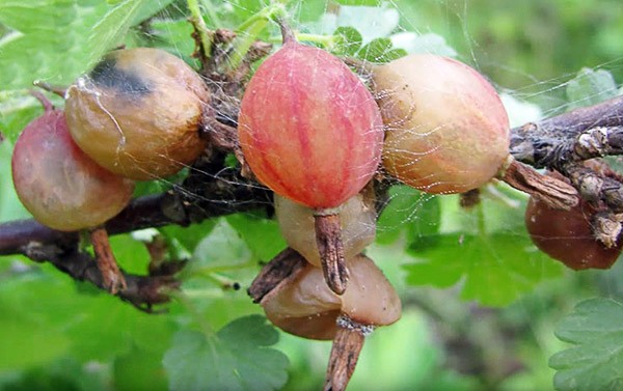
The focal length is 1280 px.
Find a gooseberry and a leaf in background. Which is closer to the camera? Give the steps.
Gooseberry: pixel (310, 137), depth ≈ 12.6 cm
Leaf in background: pixel (483, 267), depth ≈ 19.8 cm
Comparison: 12.6 < 19.8
Closer to the camera: gooseberry
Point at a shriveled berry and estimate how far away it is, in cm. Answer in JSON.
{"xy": [139, 113], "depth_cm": 14.0}
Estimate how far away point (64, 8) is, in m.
0.16
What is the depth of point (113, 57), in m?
0.14
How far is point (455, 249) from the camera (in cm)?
19.2
